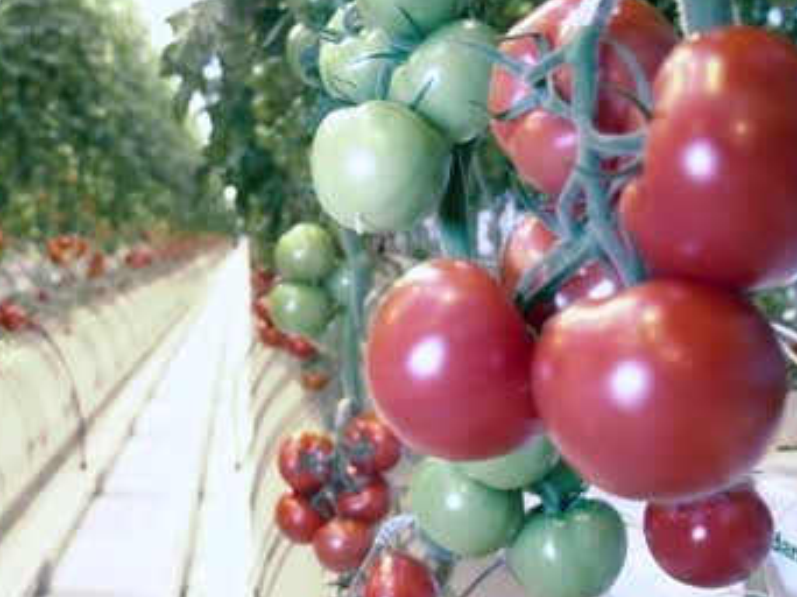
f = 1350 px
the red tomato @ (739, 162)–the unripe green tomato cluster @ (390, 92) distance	20.1 cm
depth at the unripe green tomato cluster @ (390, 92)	55.0 cm
